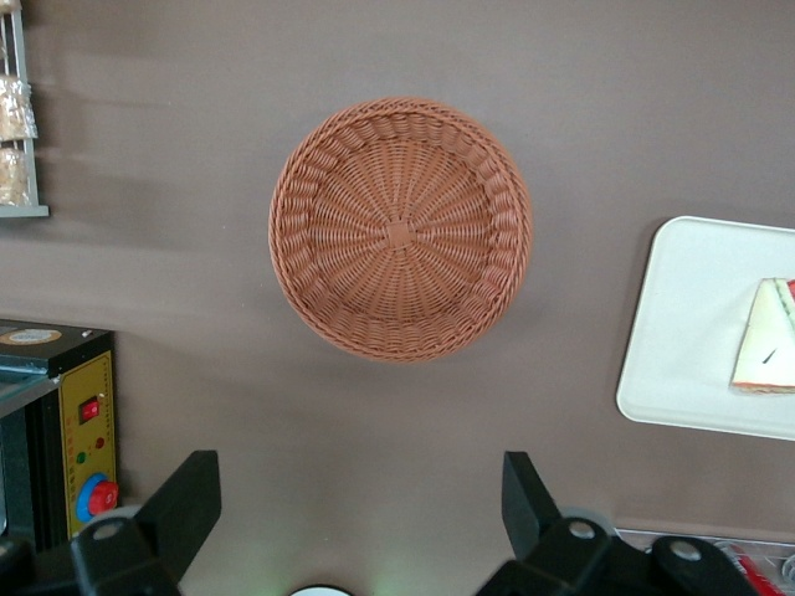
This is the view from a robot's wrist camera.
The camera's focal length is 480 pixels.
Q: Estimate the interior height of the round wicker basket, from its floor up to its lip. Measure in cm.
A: 4.7
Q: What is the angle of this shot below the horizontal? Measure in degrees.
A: 78
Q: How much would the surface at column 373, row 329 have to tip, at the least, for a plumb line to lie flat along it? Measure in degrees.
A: 42
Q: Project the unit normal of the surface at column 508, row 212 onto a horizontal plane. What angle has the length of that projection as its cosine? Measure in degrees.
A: 31
